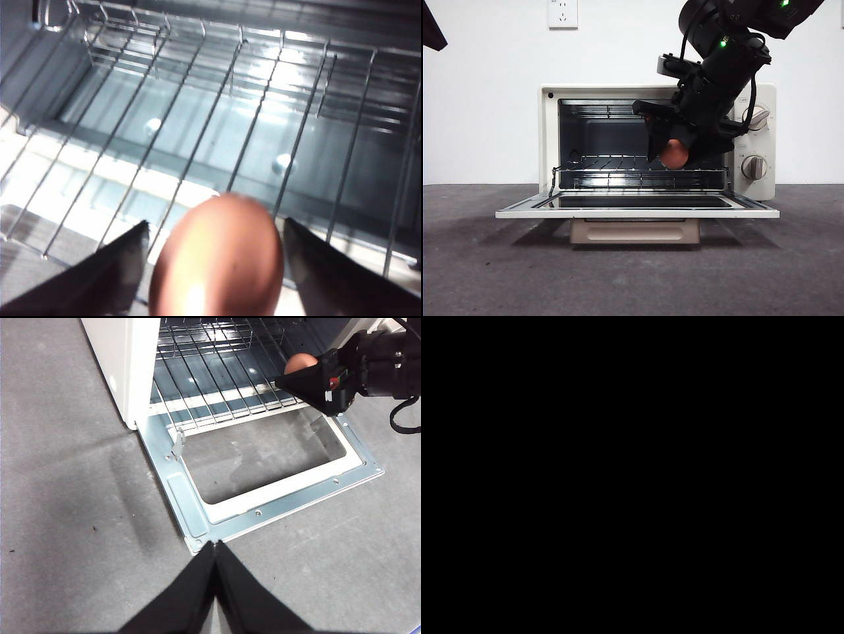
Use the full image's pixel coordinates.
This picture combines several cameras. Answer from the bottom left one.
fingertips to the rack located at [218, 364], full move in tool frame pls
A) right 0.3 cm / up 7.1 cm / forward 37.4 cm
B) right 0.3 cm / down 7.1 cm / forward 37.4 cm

A

